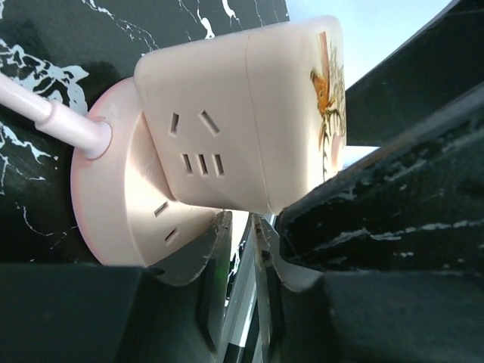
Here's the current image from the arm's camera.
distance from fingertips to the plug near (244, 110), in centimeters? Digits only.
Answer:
8.0
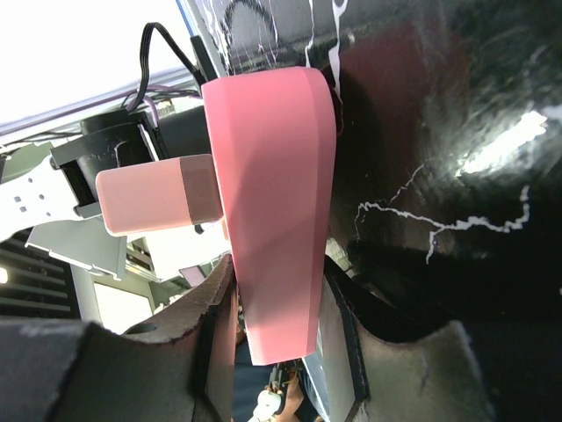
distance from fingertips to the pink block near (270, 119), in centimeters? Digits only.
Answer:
8.1
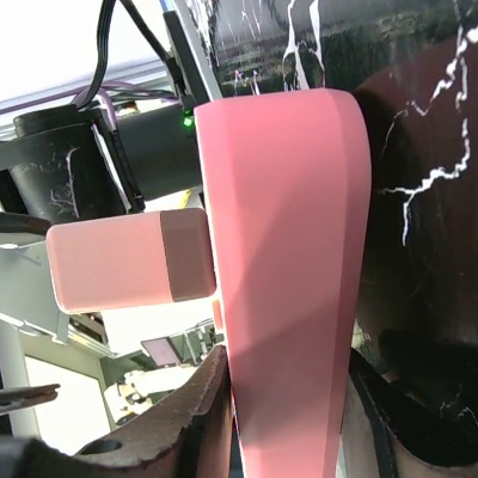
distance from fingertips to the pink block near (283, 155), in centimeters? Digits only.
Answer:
8.1
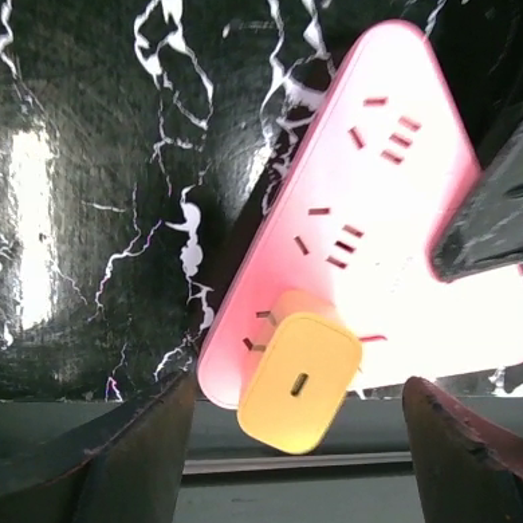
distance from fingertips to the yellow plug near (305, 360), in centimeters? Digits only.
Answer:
1.2
